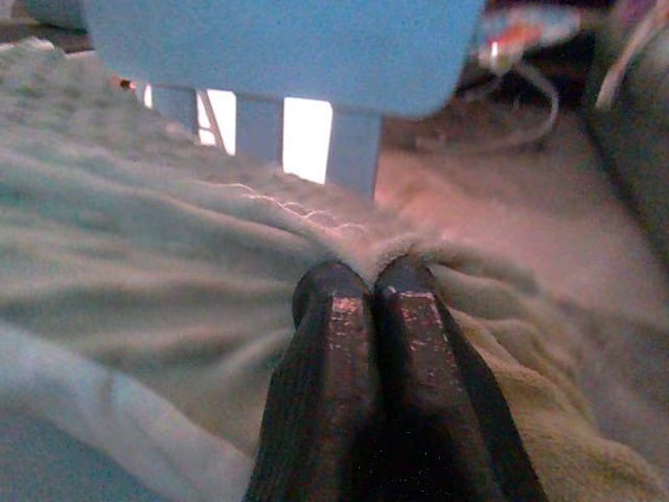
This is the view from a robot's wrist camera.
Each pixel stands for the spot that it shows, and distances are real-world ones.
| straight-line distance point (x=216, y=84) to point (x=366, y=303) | 34.4 centimetres |
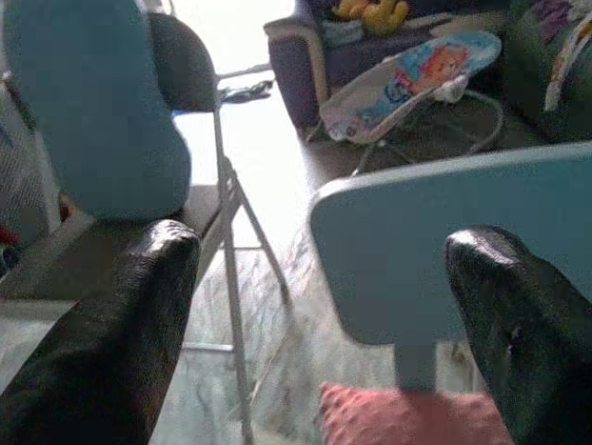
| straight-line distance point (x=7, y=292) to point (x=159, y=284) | 77.6 centimetres |
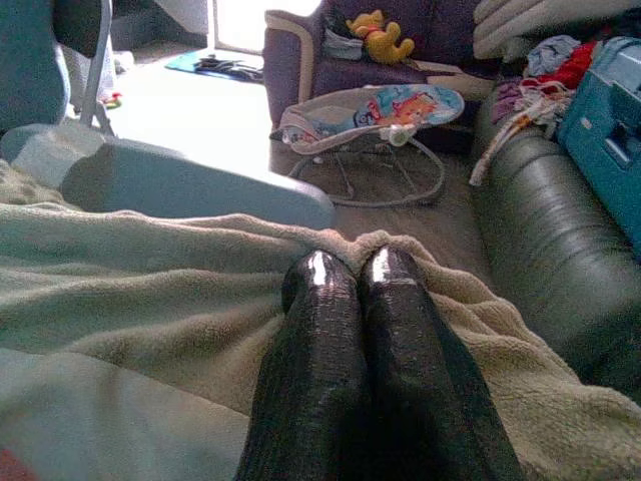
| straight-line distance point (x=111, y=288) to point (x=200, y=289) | 2.2 centimetres |
